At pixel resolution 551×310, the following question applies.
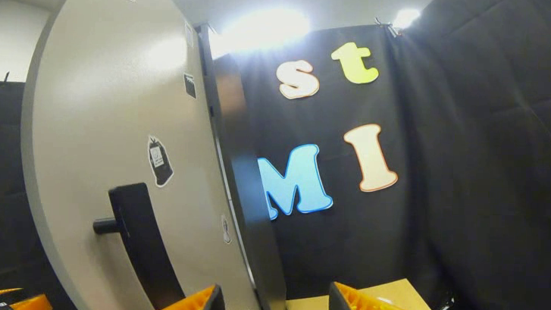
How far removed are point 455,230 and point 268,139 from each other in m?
0.888

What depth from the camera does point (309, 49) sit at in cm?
118.3

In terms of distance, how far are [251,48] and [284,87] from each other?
1.255ft

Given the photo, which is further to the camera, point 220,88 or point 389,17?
point 389,17

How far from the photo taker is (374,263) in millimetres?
831

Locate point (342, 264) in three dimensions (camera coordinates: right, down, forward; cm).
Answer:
(27.6, 49.1, 85.4)

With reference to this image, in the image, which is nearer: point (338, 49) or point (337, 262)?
point (337, 262)

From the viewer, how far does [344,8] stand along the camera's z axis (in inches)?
43.69

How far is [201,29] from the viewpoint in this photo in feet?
1.502

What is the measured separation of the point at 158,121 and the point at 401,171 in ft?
3.058

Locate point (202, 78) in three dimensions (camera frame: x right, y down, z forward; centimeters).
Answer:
(-14.2, -17.5, 44.5)

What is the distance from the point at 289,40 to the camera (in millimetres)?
1230

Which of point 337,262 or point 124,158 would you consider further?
point 337,262

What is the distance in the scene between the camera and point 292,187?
968mm

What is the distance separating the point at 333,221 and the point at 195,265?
0.767m

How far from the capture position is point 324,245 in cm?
88.8

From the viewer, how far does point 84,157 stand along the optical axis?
122mm
